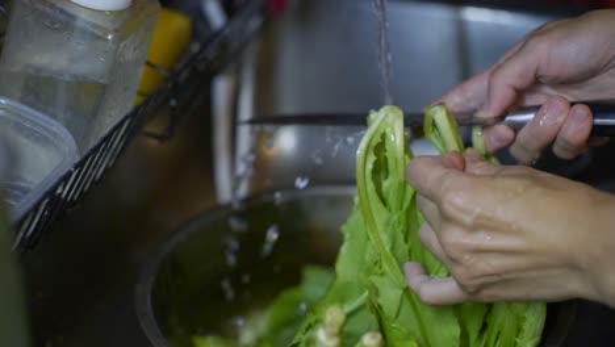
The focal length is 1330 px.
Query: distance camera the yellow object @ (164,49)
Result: ~121.3 centimeters.
